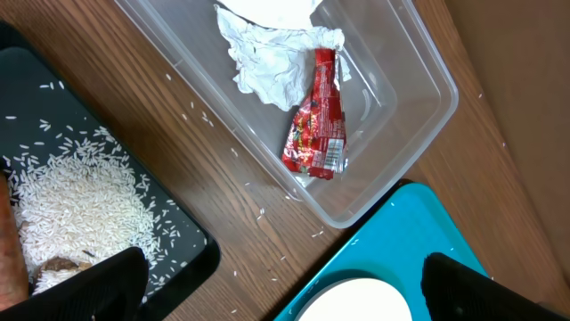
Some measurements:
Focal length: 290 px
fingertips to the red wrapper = 22.7 centimetres.
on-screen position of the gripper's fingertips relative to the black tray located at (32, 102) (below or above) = Below.
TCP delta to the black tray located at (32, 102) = Left by 21.6 centimetres, up by 1.0 centimetres, forward by 17.0 centimetres.
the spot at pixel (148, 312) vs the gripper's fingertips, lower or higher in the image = Lower.
